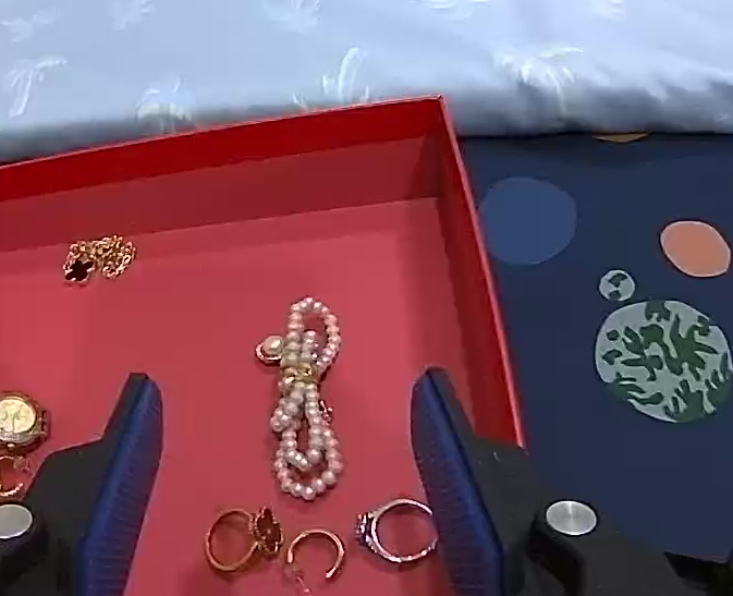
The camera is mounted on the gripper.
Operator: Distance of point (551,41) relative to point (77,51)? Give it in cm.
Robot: ~25.0 cm
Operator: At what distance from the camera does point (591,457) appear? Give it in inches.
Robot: ~7.8 in
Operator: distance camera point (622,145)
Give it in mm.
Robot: ~283 mm
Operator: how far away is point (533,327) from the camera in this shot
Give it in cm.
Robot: ~23.2 cm
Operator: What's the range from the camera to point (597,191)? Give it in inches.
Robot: ~10.6 in
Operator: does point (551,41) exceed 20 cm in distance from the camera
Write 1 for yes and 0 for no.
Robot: 1
